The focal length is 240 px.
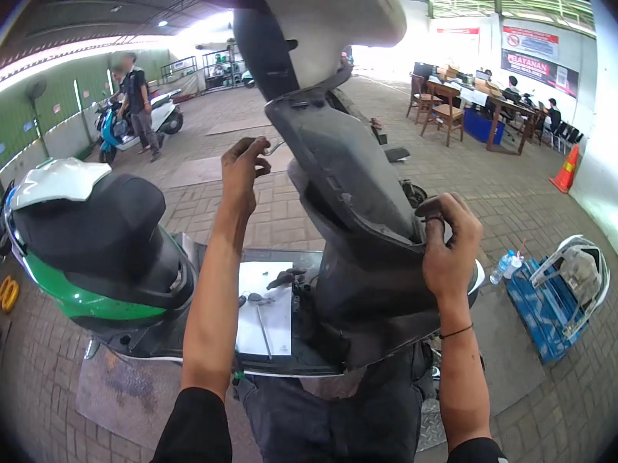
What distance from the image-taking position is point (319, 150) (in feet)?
0.682

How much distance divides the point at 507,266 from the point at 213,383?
1.377 meters

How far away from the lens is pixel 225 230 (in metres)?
0.333

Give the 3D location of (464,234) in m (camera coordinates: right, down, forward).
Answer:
(0.164, 0.003, 0.213)

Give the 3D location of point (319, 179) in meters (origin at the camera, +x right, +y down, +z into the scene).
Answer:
(0.009, -0.044, 0.198)

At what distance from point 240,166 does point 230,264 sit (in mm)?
147

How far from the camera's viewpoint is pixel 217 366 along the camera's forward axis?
271 mm

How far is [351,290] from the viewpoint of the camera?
45.1 cm

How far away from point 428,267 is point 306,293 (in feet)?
1.529

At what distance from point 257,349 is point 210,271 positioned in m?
0.294

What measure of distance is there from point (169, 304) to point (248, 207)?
0.406 meters

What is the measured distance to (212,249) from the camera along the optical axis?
1.053 ft

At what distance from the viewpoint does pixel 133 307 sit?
0.465 metres

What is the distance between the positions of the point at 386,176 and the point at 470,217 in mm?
107

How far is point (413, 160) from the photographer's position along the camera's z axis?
2.094 m

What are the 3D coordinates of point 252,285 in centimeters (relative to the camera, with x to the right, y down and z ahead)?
(-15.7, 15.1, 63.9)

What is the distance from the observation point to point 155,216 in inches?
19.95

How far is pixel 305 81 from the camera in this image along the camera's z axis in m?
0.242
